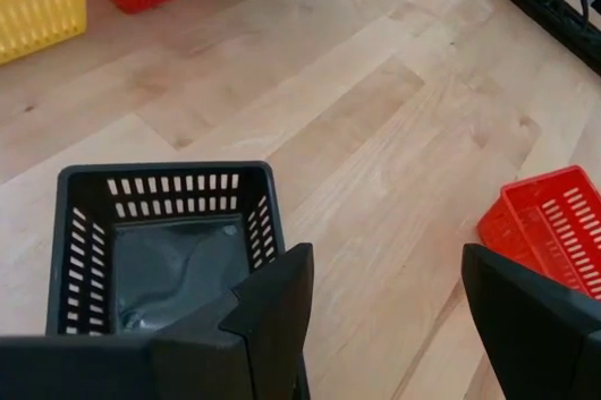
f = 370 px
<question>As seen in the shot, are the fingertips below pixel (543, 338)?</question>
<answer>No.</answer>
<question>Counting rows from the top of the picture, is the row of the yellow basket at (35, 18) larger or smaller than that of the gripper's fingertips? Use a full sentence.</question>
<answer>The row number is smaller for the yellow basket at (35, 18).</answer>
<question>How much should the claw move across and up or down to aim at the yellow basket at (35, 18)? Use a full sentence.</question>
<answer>In the plane at right angles to the fingers, the tool must move to align with the yellow basket at (35, 18) by 8.9 inches to the left and 3.4 inches up.</answer>
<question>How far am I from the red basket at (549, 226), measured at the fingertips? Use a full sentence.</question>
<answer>The gap between the jaw tips and the red basket at (549, 226) is about 12.5 inches.</answer>
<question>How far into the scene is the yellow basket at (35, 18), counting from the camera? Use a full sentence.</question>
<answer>Measured from the camera, the yellow basket at (35, 18) is 9.7 inches away.</answer>
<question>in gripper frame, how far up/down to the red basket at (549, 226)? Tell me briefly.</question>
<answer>It's 3.7 inches down.</answer>
